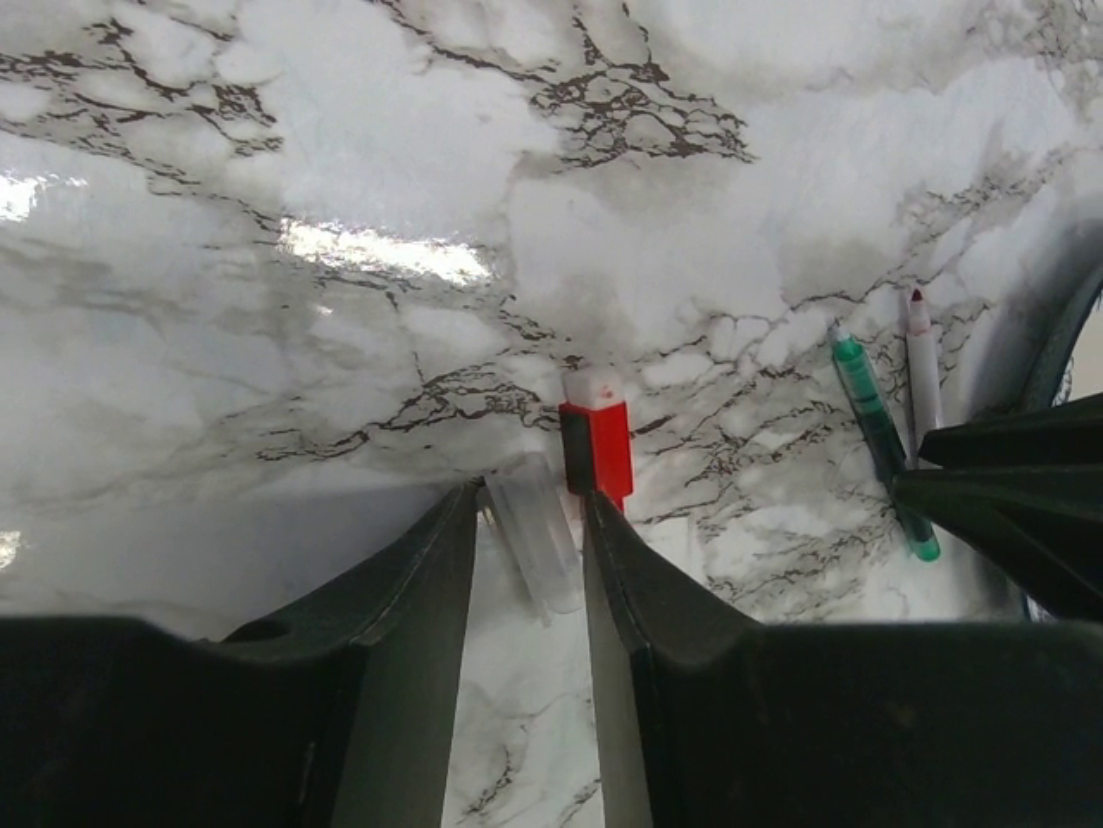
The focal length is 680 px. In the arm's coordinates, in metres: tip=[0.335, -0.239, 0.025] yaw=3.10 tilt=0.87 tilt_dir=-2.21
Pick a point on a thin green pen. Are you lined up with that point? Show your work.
Thin green pen: at (883, 439)
Spot straight below the gripper: (503, 495)
Gap right in the picture ~ 0.149 m
Gap up in the picture ~ -0.004 m
Picture right, in the arm's axes = (cos(yaw), sin(yaw)) = (cos(3.10), sin(3.10)) = (-0.999, 0.042)
Picture up, in the arm's axes = (-sin(yaw), cos(yaw)) = (-0.042, -0.999)
Move = gap right * picture right + gap up * picture up = 0.149 * (-0.999, 0.042) + (-0.004) * (-0.042, -0.999) = (-0.149, 0.010) m
Goal = tip + move = (0.335, -0.239) + (-0.149, 0.010) = (0.186, -0.229) m
Distance to move = sqrt((-0.149)**2 + 0.010**2) = 0.149 m
Lined up (within 0.02 m)? 0.149 >= 0.02, so no
